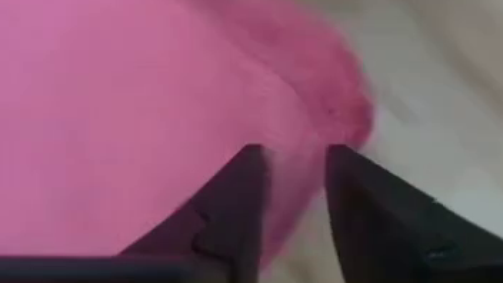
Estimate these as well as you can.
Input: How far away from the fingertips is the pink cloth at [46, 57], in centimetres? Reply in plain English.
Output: The distance separating the pink cloth at [46, 57] from the fingertips is 8.3 centimetres.
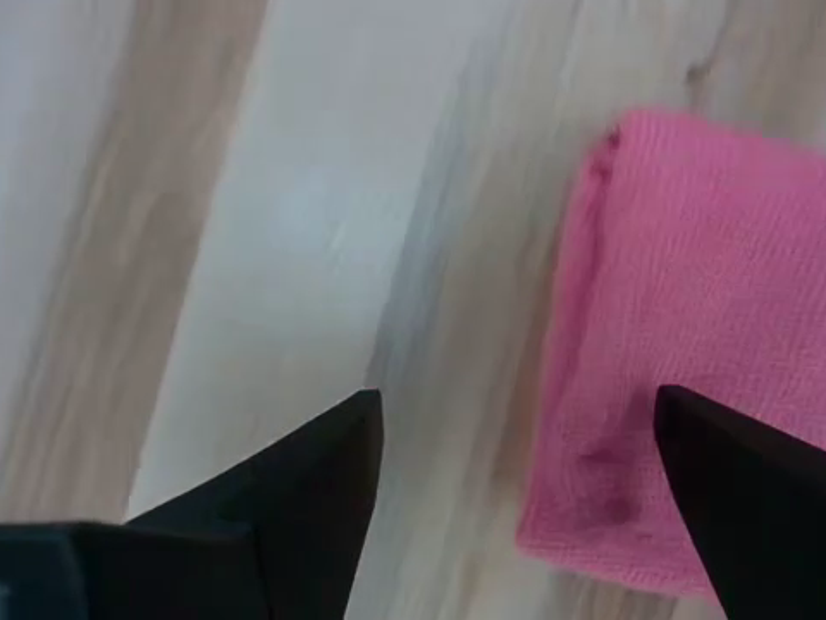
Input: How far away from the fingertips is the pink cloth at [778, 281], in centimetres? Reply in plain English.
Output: The distance separating the pink cloth at [778, 281] from the fingertips is 6.2 centimetres.
